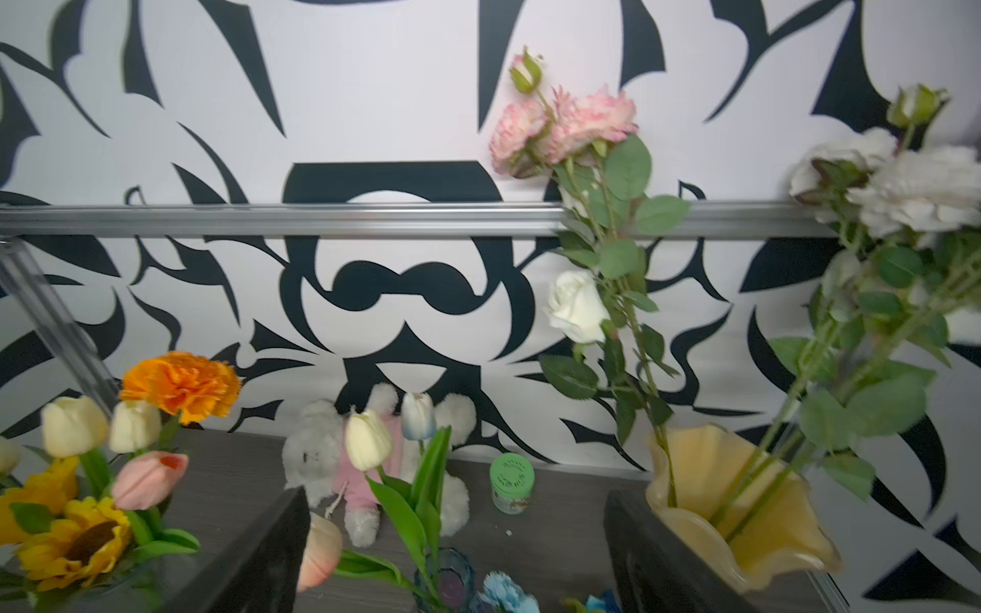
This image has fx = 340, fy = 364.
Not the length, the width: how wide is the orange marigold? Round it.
5 cm, roughly.
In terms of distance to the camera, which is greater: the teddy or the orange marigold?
Probably the teddy.
